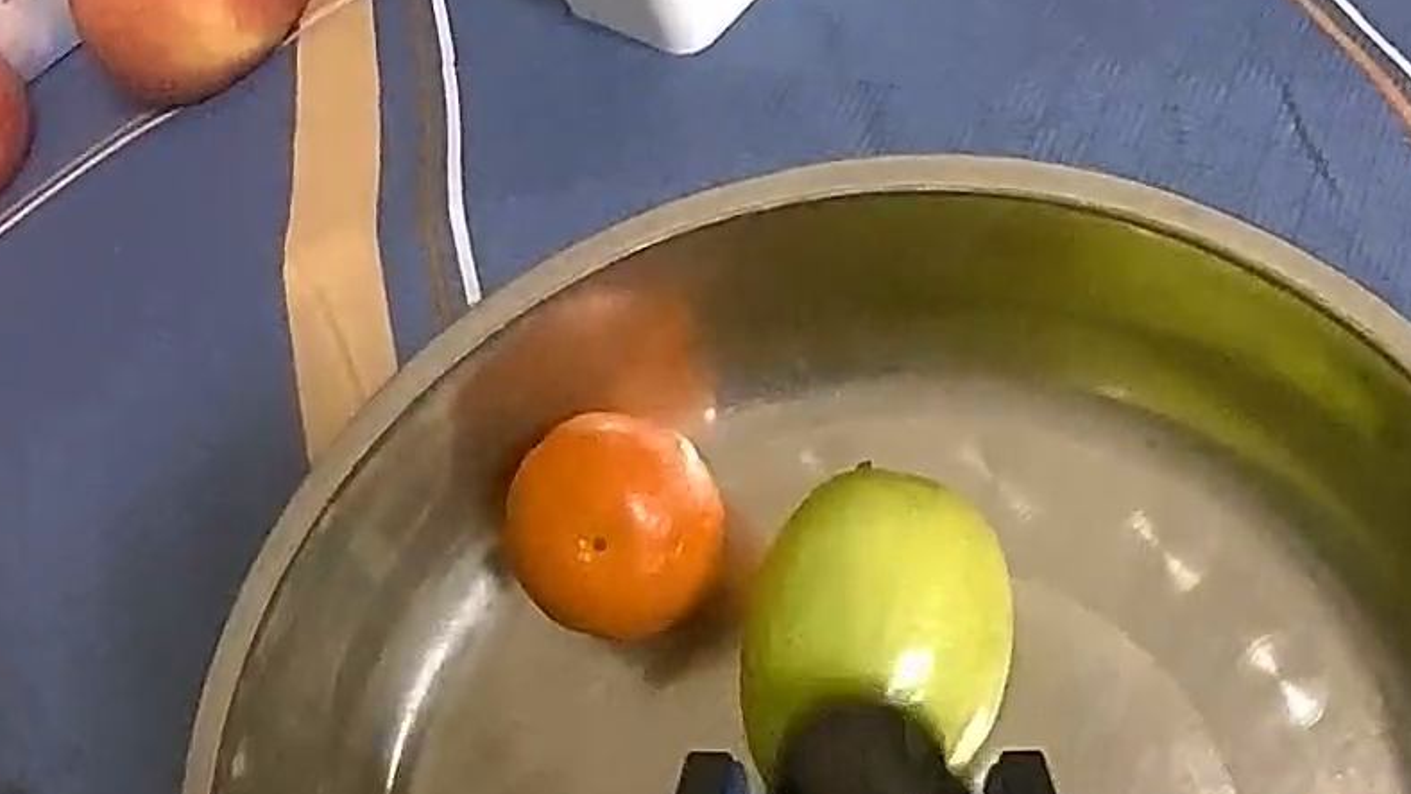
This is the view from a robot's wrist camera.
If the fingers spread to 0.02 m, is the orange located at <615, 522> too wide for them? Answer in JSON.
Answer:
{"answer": true}
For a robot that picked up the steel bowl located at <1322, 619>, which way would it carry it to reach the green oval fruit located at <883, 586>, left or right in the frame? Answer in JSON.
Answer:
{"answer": "left"}
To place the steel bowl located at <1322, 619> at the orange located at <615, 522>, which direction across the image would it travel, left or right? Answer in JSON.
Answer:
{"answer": "left"}
